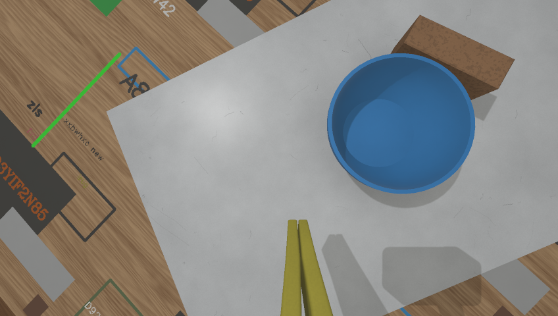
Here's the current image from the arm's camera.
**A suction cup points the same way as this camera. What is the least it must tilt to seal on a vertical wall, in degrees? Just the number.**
84

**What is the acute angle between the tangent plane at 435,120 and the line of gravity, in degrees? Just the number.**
26

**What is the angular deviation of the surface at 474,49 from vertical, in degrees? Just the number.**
90

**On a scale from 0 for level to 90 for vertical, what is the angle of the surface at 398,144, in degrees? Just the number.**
0

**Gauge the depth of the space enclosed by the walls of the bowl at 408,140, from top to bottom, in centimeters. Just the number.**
4.0

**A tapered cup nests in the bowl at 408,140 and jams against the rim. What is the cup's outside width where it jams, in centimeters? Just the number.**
8.8

